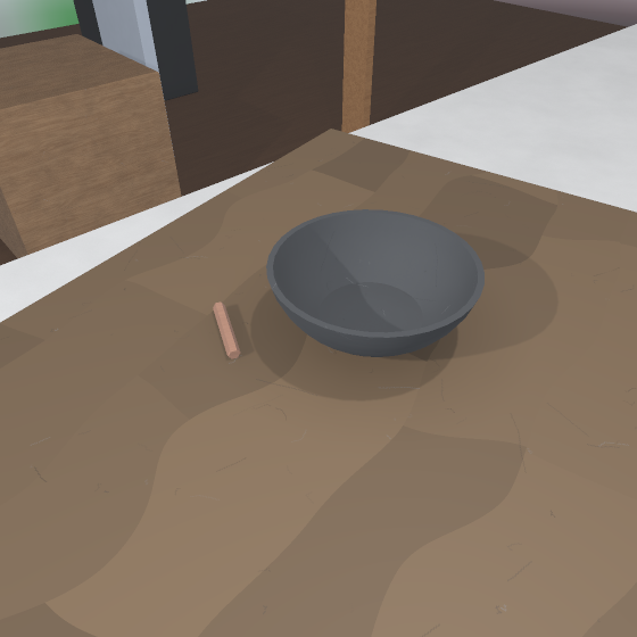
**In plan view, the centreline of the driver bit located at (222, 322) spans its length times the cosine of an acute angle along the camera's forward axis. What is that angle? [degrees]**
Roughly 18°

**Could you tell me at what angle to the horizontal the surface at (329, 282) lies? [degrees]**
Roughly 36°

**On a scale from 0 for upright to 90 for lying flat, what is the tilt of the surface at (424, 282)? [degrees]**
Roughly 45°

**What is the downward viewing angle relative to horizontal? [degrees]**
Roughly 41°

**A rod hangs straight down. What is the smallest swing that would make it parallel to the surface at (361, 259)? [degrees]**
Roughly 43°

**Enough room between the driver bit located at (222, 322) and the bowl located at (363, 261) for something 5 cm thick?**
No

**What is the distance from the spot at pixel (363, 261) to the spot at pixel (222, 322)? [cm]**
Roughly 8 cm

